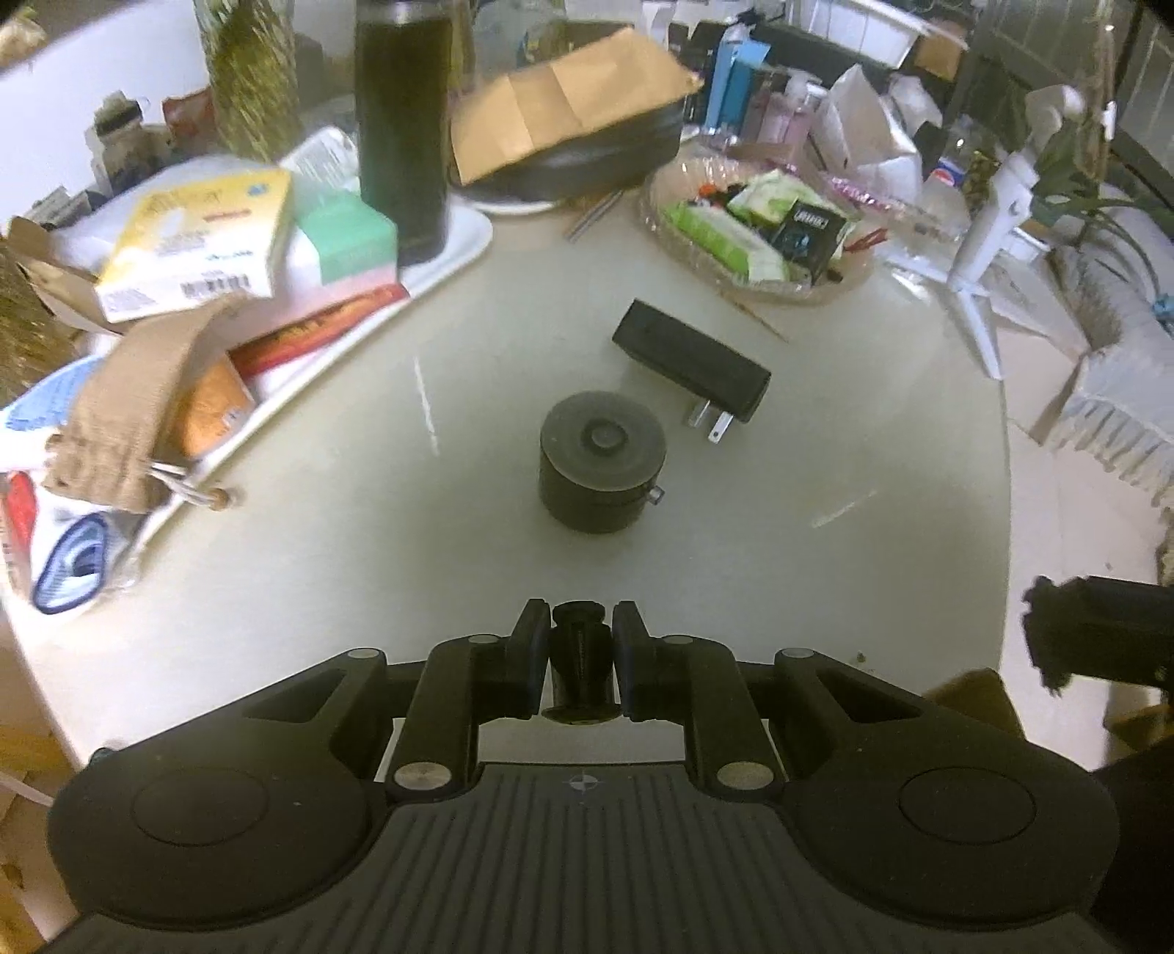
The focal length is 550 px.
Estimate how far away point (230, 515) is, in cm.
24.7
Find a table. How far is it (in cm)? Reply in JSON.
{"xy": [330, 557], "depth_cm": 24.4}
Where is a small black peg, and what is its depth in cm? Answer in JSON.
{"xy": [579, 664], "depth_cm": 13.6}
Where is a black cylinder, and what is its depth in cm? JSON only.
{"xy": [602, 470], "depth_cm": 24.2}
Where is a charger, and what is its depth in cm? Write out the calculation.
Position in the image: (694, 370)
Edge pixels: (614, 333), (753, 413)
Size in the image = √((753 - 614)² + (413 - 333)²) = 160 px
Actual size ≈ 8.8 cm
Distance = focal length × actual size / size in the image = 550 × 8.8 / 160 = 30.2 cm
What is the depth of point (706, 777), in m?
0.059
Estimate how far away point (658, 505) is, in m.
0.284
